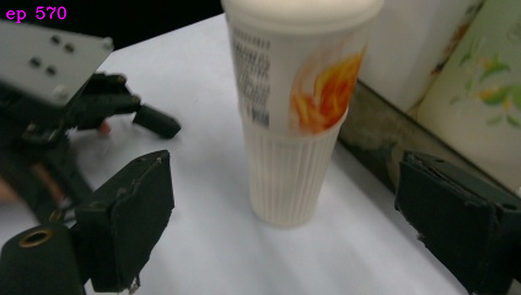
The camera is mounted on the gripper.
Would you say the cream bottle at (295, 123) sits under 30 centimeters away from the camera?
yep
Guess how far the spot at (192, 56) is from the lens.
~34.9 centimeters
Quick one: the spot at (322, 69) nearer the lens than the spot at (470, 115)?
yep
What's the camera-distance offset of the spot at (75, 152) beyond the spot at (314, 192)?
~8.0 centimeters
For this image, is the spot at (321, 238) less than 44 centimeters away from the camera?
yep
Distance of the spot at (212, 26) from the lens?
~39.0 centimeters
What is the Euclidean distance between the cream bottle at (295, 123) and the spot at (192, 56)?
~26.8 centimeters
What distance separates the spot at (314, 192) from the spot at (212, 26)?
~31.3 centimeters
